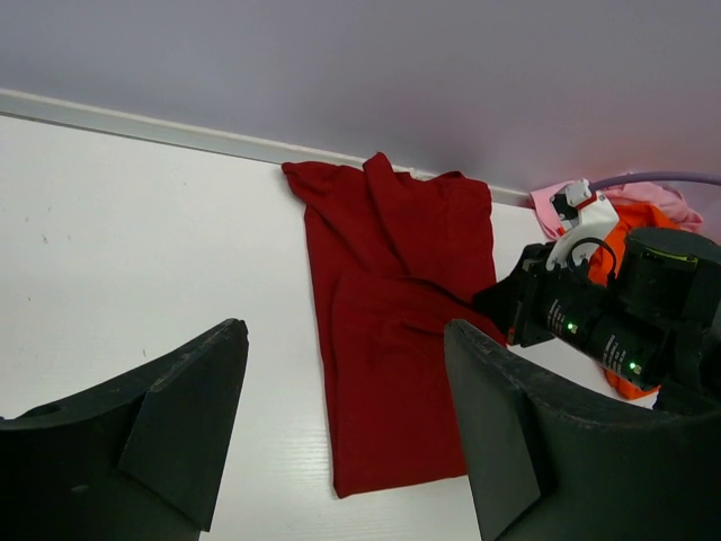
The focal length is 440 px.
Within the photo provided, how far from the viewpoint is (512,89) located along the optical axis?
0.52m

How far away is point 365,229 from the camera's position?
0.54 meters

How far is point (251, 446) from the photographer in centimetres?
39.7

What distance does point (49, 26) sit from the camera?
1.343 feet

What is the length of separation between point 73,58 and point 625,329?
22.31 inches

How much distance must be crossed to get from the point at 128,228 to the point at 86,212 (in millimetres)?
42

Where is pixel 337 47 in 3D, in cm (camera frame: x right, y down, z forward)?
(-2.7, -23.6, 45.1)

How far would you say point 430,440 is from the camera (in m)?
0.45

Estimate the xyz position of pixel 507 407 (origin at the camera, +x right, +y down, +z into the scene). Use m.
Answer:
(0.028, 0.026, 0.087)

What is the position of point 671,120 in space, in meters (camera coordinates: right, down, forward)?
(0.411, -0.209, 0.581)

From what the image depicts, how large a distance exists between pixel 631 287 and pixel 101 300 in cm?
44.5

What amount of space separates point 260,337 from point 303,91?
278 mm

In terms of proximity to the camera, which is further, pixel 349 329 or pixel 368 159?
pixel 368 159

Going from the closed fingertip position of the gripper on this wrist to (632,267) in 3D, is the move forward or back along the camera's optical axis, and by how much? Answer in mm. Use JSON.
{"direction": "forward", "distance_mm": 164}

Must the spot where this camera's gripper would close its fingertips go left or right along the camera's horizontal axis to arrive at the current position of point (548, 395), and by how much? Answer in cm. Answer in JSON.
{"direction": "right", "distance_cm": 4.0}

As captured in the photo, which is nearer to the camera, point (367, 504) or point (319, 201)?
point (367, 504)

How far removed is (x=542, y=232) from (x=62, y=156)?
62.6 centimetres

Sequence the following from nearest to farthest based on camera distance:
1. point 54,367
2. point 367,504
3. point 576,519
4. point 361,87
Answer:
point 576,519 < point 54,367 < point 367,504 < point 361,87

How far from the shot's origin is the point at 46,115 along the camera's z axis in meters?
0.47

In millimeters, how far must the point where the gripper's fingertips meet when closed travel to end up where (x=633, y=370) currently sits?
279

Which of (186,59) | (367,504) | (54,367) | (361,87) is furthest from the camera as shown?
(361,87)

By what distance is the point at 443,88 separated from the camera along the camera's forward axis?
507 mm

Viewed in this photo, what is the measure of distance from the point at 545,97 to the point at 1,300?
0.60 metres

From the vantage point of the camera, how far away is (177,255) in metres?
0.45

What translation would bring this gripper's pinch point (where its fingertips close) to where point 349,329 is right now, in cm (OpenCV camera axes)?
(-0.9, 4.0, 32.0)

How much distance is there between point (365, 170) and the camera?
56.1 cm
